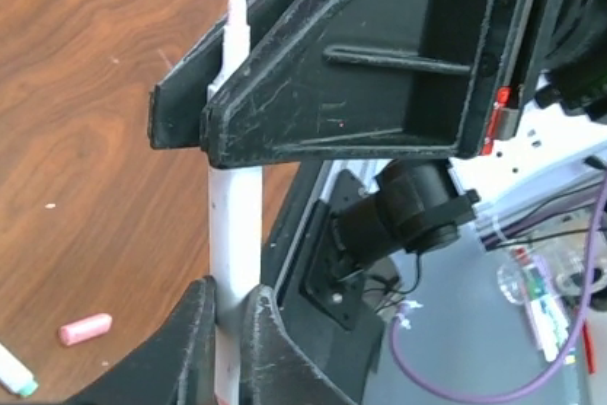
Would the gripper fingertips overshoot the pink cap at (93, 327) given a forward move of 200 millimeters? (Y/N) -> Y
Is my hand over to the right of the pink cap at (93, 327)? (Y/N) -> Y
